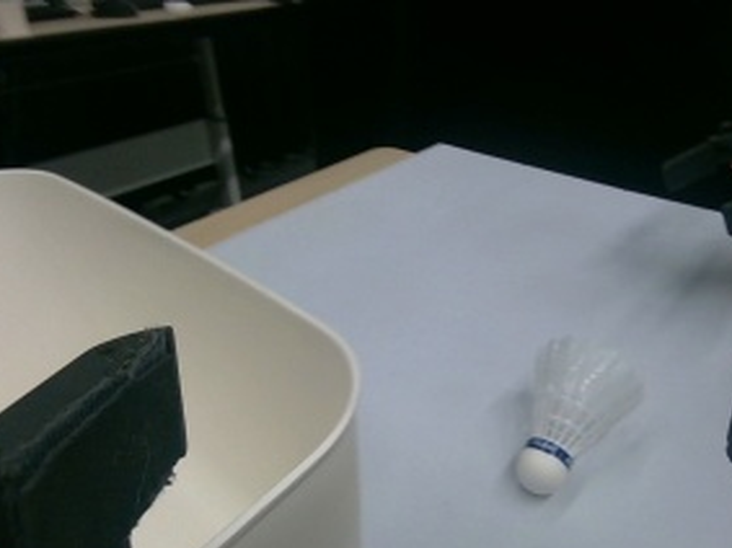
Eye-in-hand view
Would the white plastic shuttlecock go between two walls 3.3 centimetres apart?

Nope

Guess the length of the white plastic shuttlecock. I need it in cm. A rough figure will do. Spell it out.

Seven centimetres

